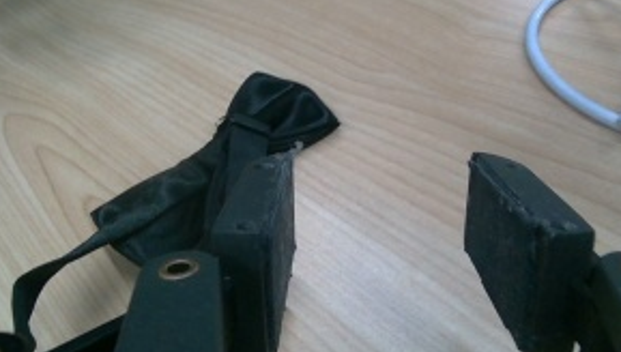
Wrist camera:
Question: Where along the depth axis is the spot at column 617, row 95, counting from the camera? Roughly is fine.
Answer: about 18 centimetres

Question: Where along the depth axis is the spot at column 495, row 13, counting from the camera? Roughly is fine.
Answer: about 23 centimetres

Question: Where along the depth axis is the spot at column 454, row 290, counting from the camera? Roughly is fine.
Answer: about 14 centimetres

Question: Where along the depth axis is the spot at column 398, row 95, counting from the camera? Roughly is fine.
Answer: about 20 centimetres

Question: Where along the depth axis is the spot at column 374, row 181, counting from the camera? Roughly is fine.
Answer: about 17 centimetres

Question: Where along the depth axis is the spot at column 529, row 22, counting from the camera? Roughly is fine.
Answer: about 21 centimetres

